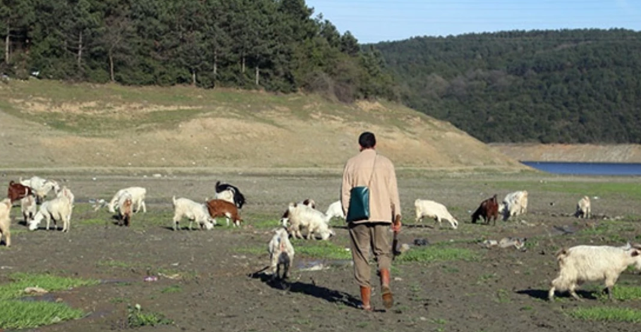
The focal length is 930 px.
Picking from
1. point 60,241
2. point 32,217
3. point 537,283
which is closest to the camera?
point 537,283

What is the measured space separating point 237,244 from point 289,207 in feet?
5.49

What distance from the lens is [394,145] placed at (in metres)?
76.0

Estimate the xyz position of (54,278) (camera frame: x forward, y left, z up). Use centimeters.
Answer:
(1392, 397, -167)

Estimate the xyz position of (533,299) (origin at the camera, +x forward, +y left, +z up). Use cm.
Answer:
(1331, -308, -193)

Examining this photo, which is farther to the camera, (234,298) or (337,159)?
(337,159)

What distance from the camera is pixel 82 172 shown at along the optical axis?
49.3 metres

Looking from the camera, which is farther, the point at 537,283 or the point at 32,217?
the point at 32,217

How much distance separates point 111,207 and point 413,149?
52138 mm

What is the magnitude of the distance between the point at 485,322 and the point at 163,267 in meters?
6.76

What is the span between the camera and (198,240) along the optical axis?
20.9 metres

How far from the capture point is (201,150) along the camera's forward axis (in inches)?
2479

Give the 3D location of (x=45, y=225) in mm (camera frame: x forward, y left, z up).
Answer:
(23320, 6881, -1474)

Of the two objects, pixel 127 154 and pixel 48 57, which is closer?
pixel 127 154

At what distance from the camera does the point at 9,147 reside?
53.6 meters

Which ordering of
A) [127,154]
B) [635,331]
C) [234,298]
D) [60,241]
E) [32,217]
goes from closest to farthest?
[635,331]
[234,298]
[60,241]
[32,217]
[127,154]

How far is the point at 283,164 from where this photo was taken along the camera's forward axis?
212 ft

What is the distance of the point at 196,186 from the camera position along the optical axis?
4112cm

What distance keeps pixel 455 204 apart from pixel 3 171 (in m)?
23.7

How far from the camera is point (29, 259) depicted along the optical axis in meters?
16.3

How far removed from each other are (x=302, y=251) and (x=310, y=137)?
5269 centimetres

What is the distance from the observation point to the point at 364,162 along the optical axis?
1207cm

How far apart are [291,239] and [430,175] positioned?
139 ft
